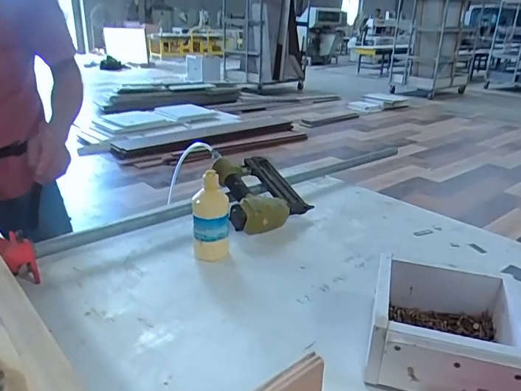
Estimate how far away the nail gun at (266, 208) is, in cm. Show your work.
Edge pixels: (252, 157), (276, 228)
True size ~ 18.3 cm
Apparent size = sqrt((276 - 252)**2 + (228 - 157)**2) = 75 px
Focal length ~ 430 px
Distance from the camera = focal length * true size / apparent size = 430 * 18.3 / 75 = 104.9 cm
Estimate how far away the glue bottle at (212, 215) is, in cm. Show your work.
Edge pixels: (210, 169), (210, 261)
True size ~ 18.0 cm
Apparent size = 261 - 169 = 92 px
Distance from the camera = focal length * true size / apparent size = 430 * 18.0 / 92 = 84.1 cm
